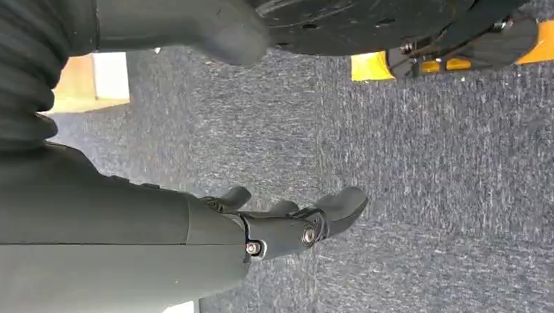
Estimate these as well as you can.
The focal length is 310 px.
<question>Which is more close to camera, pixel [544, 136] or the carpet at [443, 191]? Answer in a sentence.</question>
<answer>It's pixel [544, 136].</answer>
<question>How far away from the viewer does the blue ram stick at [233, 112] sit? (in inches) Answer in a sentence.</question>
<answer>I can't spot any blue ram stick.</answer>
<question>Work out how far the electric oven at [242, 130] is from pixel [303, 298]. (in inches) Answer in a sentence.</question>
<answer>I can't see the electric oven here.</answer>
